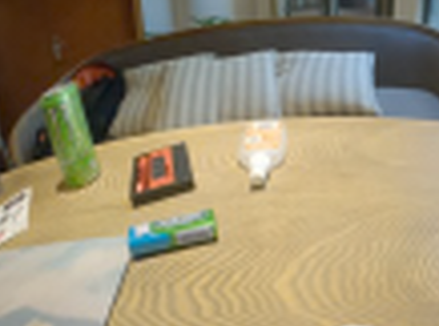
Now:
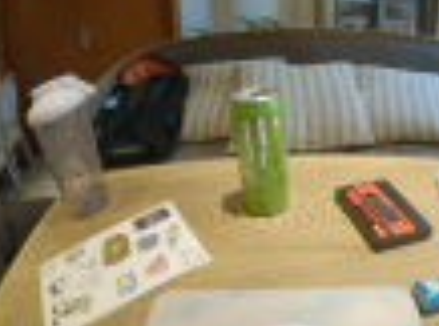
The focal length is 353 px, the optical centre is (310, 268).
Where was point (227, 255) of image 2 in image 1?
[37, 223]
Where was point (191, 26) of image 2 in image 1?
[151, 29]
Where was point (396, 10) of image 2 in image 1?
out of view
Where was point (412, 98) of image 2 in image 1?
[329, 77]
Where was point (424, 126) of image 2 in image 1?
[336, 102]
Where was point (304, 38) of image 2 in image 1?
[231, 31]
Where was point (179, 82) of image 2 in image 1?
[116, 85]
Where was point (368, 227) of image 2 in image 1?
[135, 186]
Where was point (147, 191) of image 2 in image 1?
[23, 182]
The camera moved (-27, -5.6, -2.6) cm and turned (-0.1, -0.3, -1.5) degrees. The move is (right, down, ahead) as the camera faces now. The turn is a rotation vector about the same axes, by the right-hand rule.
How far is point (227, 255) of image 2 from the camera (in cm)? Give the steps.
Same point in image 1: (37, 223)
Lens distortion: too large to triangulate
Depth by eye: about 38.9 cm
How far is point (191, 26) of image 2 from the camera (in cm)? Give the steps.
Same point in image 1: (151, 29)
Lens distortion: too large to triangulate
Depth by eye: about 216.2 cm
